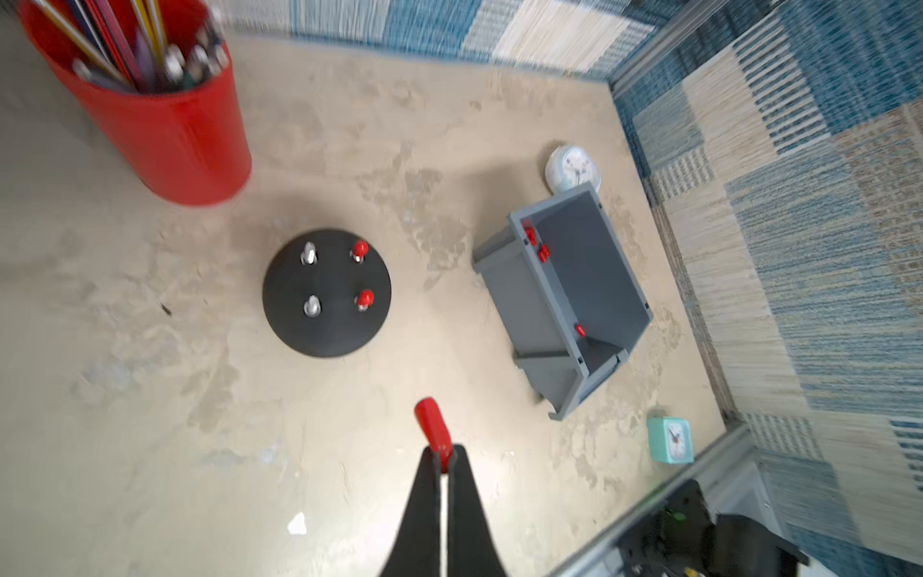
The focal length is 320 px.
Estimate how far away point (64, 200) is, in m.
0.299
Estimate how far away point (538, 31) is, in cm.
57.3
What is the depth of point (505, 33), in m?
0.560
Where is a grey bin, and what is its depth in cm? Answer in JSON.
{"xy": [584, 289], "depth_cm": 49.3}
